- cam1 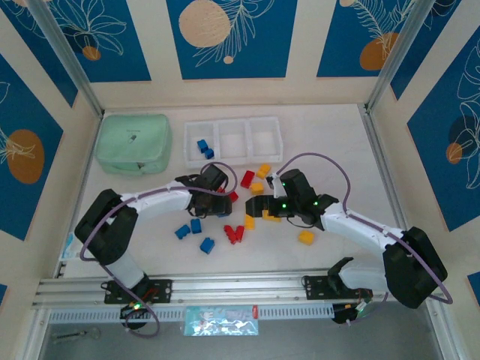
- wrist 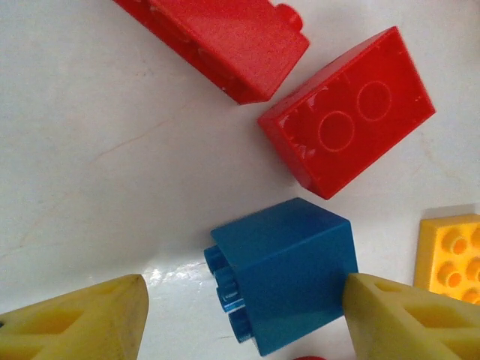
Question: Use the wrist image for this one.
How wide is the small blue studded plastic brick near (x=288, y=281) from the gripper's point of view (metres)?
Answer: ~0.044 m

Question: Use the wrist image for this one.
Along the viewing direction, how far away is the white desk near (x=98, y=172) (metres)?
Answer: ~0.099 m

